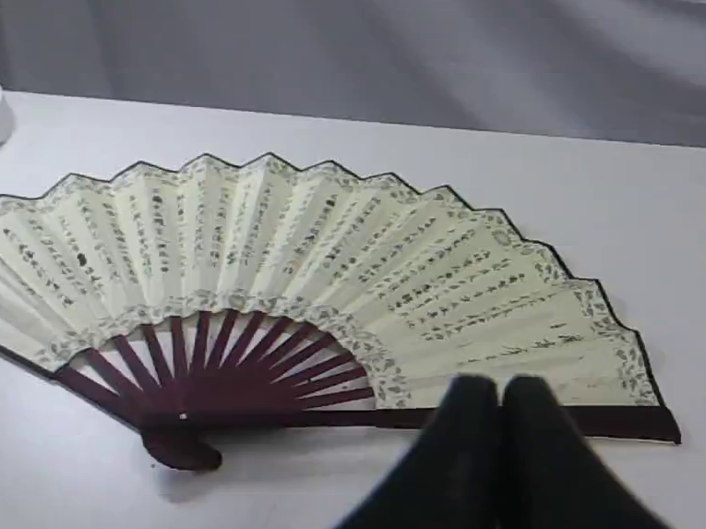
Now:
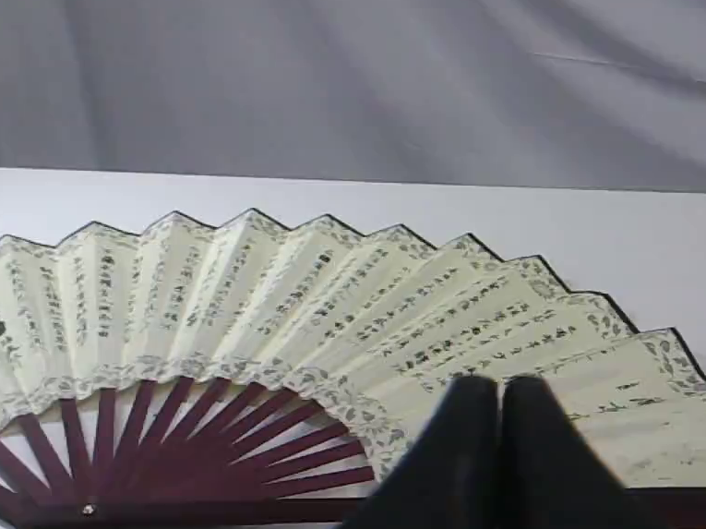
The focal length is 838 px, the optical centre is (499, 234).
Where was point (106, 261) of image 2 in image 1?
[156, 201]
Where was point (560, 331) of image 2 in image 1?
[512, 278]
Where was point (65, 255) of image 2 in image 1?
[119, 191]
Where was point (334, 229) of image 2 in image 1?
[337, 174]
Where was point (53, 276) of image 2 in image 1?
[115, 212]
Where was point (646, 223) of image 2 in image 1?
[591, 174]
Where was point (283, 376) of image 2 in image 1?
[305, 311]
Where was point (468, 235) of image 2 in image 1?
[445, 187]
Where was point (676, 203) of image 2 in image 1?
[618, 154]
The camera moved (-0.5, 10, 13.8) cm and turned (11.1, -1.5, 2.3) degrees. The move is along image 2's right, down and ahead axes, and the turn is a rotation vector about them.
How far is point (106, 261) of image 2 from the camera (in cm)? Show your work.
Match in image 1: (156, 201)
Lens distortion: small
Corrected for the turn = (156, 201) rotated by (-11.1, 1.5, -2.3) degrees = (179, 377)
Disparity in y = 377 - 261 = 116 px
Pixels from centre = 377 - 234 = 143 px
Depth = (focal length × move down - pixels from centre × move ahead) / disparity = (838 × 10 - 143 × 13.8) / 116 = (8380 - 1973.4) / 116 = 6406.6 / 116 = 55.2 cm
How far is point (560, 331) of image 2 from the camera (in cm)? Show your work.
Match in image 1: (512, 278)
Lens distortion: small
Corrected for the turn = (512, 278) rotated by (-11.1, 1.5, -2.3) degrees = (540, 444)
Disparity in y = 444 - 331 = 113 px
Pixels from centre = 444 - 234 = 210 px
Depth = (focal length × move down - pixels from centre × move ahead) / disparity = (838 × 10 - 210 × 13.8) / 113 = (8380 - 2898) / 113 = 5482 / 113 = 48.5 cm
